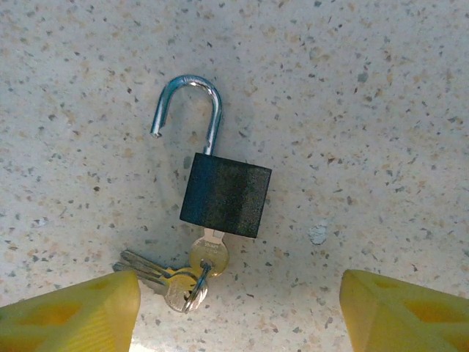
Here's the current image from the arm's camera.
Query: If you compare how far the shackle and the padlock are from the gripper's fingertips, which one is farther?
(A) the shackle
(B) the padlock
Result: (A) the shackle
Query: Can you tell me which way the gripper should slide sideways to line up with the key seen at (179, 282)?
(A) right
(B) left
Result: (B) left
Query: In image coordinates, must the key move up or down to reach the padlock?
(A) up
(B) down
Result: (A) up
